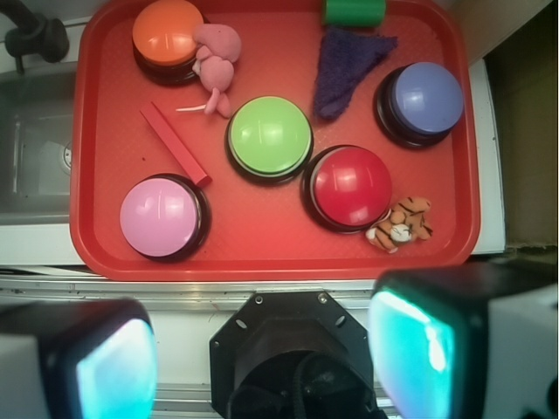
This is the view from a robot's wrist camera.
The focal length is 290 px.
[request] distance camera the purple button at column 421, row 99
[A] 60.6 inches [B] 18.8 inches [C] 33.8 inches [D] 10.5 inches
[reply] [D]
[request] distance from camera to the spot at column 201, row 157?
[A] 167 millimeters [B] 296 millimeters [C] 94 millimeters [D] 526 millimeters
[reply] [B]
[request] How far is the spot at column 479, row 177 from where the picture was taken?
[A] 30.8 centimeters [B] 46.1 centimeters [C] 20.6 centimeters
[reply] [A]
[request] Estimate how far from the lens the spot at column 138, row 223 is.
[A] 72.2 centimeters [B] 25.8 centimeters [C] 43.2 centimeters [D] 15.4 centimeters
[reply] [B]
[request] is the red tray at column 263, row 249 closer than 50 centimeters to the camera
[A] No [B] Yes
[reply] [B]
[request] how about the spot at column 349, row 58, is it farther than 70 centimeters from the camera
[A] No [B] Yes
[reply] [A]
